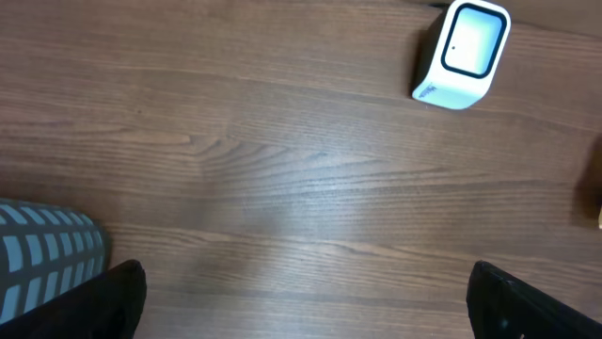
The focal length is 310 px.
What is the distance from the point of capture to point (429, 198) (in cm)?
44.7

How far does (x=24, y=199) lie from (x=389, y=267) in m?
0.485

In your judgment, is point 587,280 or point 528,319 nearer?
point 528,319

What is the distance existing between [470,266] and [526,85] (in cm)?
30.4

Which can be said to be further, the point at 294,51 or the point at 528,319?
the point at 294,51

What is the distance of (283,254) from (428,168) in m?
0.246

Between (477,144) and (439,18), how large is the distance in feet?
0.636

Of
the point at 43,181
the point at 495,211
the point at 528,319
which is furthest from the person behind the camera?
the point at 495,211

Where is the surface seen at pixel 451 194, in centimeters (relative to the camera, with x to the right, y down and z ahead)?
(22.1, 3.5, 45.2)

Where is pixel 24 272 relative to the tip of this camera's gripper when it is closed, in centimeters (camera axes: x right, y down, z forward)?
(-19.6, 3.8, 11.9)

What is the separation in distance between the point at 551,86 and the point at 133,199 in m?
0.660

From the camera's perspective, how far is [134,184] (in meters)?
0.397

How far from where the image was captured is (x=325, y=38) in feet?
1.486

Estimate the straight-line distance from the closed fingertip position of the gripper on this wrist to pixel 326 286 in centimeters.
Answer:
34.5

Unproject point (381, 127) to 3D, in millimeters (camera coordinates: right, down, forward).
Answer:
(116, -64, 449)

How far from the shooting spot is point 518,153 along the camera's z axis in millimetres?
474

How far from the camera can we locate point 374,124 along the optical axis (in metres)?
0.448

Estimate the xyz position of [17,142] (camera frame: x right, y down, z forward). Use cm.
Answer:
(-36.3, -3.6, 38.5)

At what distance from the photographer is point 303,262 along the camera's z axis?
0.414 meters

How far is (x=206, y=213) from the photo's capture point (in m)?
0.405

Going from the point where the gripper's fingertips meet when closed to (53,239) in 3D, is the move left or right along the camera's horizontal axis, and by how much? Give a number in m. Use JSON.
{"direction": "left", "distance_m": 0.214}

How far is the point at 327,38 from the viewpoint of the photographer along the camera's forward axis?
1.488 feet

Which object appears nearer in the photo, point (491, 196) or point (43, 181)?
point (43, 181)

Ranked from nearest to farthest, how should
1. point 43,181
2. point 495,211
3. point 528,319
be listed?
point 528,319 → point 43,181 → point 495,211

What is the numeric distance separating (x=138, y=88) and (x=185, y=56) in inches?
3.07

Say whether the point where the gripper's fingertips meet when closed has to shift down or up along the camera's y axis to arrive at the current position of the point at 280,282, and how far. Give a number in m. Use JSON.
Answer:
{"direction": "down", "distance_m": 0.115}

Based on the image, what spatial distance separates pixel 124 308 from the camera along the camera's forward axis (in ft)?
0.274
